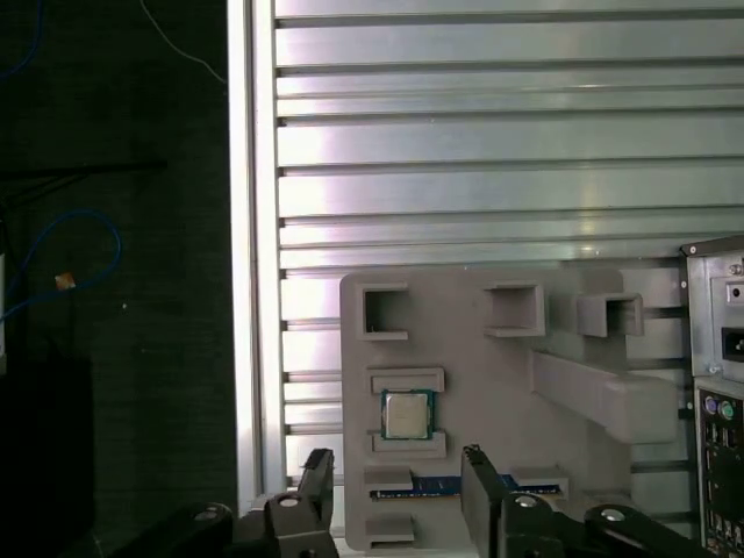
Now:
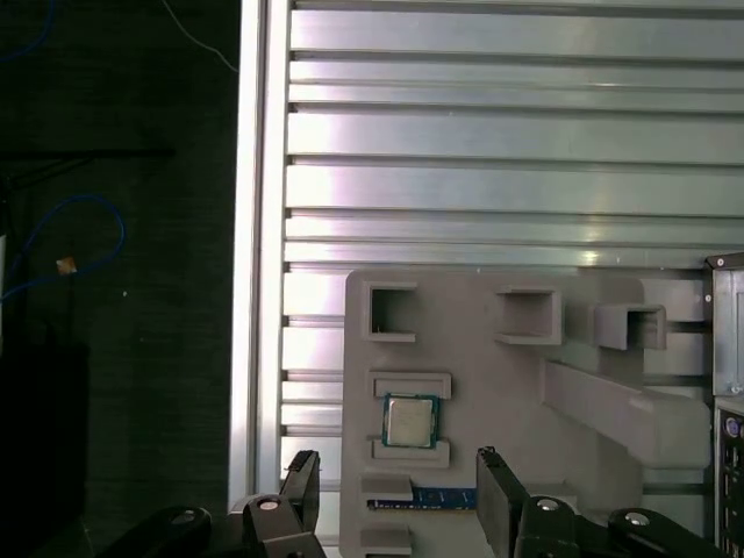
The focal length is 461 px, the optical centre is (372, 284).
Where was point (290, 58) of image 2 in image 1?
[276, 75]
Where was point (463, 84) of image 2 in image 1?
[442, 92]
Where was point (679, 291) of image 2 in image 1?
[658, 279]
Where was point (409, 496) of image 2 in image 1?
[410, 486]
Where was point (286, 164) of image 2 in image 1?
[278, 176]
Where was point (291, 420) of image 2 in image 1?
[294, 419]
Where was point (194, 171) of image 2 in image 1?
[187, 182]
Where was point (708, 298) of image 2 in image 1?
[683, 284]
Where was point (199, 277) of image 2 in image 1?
[197, 286]
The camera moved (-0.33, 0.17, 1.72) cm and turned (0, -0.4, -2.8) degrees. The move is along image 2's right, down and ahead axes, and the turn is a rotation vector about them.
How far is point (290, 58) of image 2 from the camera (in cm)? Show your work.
Match in image 1: (276, 75)
Lens distortion: small
Without the rotation = (276, 75) rotated by (0, 0.4, 2.8) degrees = (290, 71)
Disparity in y = 71 − 58 = 13 px
Pixels from centre = 71 − 284 = -213 px
Depth = (focal length × move down − pixels from centre × move ahead) ÷ disparity = (461 × 0.17 − (-213) × 1.72) ÷ 13 = (78.37 − (-366.36)) ÷ 13 = 444.73 ÷ 13 = 34.2 cm
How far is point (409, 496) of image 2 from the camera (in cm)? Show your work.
Match in image 1: (410, 486)
Lens distortion: small
Without the rotation = (410, 486) rotated by (0, 0.4, 2.8) degrees = (403, 488)
Disparity in y = 488 − 496 = -8 px, too small to triangulate
Depth by eye ≈ 30.3 cm
